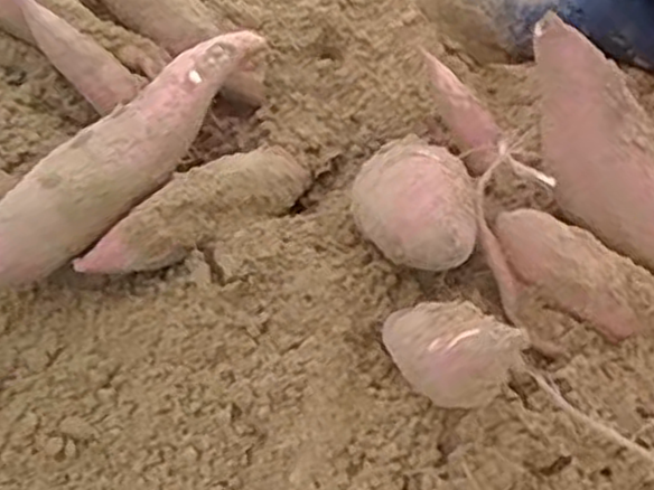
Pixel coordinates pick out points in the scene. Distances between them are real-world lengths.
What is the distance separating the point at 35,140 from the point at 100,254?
0.463 ft

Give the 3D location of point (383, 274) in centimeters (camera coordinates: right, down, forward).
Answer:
(4.0, 2.1, 60.1)

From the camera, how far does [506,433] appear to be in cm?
50.5

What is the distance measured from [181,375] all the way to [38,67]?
31.2cm

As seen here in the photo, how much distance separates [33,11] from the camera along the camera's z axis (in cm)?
69.2

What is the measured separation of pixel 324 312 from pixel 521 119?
250mm

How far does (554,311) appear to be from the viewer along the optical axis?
1.795 ft

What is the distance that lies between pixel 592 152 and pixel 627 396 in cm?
16.1

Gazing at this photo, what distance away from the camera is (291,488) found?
51.1 cm

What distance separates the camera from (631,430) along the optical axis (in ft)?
1.729

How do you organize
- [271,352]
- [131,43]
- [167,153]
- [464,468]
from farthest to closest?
[131,43], [167,153], [271,352], [464,468]

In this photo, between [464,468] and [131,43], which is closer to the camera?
[464,468]

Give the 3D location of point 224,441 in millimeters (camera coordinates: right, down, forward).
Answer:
(-66, 127, 553)

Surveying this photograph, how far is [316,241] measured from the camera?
63.5 cm

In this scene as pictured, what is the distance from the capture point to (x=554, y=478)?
513mm

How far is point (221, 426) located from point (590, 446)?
23.2 cm

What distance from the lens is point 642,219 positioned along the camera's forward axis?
1.890ft

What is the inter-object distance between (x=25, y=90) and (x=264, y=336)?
309 mm

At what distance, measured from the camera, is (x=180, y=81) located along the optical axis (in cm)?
64.6

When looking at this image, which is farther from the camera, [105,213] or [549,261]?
[105,213]

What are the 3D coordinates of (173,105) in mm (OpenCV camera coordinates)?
(-115, -104, 637)

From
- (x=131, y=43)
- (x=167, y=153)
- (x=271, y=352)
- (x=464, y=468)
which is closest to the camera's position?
(x=464, y=468)
